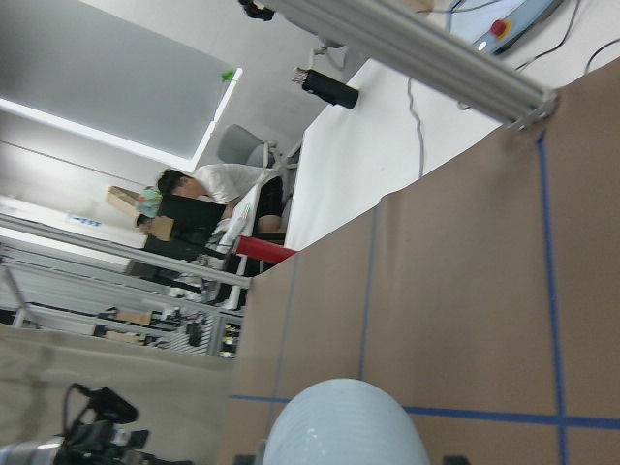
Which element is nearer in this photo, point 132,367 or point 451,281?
point 451,281

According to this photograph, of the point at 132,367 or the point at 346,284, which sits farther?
the point at 132,367

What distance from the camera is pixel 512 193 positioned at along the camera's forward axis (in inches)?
24.19

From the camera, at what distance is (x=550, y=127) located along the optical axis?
58.6 centimetres

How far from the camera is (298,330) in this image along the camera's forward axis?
44.72 inches

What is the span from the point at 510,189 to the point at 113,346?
177.2 cm

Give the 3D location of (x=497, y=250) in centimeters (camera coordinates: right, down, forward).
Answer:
(25.4, 2.6, 61.2)

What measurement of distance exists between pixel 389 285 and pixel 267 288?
68.5 centimetres

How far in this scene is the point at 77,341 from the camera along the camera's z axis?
1837mm

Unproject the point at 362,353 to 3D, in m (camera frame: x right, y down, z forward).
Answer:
(0.097, 0.229, 0.840)

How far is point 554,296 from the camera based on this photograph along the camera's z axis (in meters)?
0.515

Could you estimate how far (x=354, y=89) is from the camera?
1530mm

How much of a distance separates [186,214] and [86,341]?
76.2 cm

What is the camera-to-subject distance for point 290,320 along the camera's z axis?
1201 mm

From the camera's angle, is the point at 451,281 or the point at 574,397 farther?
the point at 451,281

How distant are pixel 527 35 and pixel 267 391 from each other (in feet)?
3.344

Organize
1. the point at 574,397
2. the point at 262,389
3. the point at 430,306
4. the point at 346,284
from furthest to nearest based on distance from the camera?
1. the point at 262,389
2. the point at 346,284
3. the point at 430,306
4. the point at 574,397

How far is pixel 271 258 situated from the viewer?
1496 millimetres

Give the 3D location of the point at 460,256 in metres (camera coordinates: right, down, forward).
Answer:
(0.225, 0.038, 0.674)

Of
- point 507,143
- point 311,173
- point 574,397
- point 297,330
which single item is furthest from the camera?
point 311,173

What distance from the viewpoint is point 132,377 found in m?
1.879

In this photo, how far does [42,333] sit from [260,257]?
3.316 ft

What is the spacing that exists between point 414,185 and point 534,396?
43.9cm
